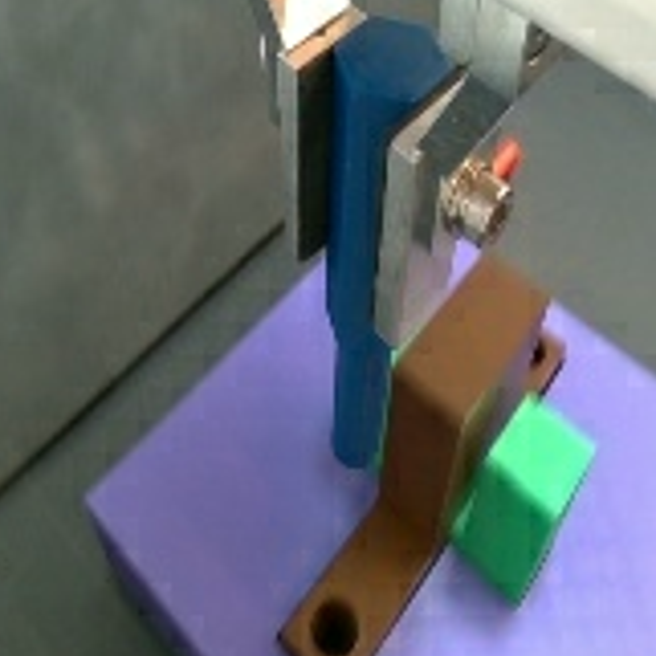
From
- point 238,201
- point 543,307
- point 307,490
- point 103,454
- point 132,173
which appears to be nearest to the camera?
point 543,307

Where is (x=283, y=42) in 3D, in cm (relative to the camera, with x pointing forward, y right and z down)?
(12.4, -0.9, -4.1)

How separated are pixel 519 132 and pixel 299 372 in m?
0.30

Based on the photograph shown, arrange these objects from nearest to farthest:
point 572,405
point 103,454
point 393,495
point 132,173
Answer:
point 393,495 → point 572,405 → point 103,454 → point 132,173

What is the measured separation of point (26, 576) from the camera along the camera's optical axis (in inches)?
12.60

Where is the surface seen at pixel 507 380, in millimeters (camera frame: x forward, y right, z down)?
(237, 66, 15)

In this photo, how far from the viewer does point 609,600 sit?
26.4 centimetres

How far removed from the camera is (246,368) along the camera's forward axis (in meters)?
0.33

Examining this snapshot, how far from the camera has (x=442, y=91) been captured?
0.12 m

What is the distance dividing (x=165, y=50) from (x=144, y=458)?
21.2 cm

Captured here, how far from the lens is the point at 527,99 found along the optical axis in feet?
1.83

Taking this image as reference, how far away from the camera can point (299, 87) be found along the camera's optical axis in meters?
0.12

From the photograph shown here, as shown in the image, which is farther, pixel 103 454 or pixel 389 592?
pixel 103 454

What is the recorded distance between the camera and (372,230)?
136 millimetres

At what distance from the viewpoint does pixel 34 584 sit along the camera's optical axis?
318 millimetres

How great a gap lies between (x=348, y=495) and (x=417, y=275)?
0.569 feet

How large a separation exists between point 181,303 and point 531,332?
0.24 metres

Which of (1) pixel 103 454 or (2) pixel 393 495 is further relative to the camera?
(1) pixel 103 454

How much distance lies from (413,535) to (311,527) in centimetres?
4.5

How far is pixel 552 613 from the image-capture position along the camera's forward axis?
26.0 centimetres

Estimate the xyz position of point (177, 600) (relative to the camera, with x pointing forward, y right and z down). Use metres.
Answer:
(0.260, -0.063, 0.085)

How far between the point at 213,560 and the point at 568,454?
0.486 feet
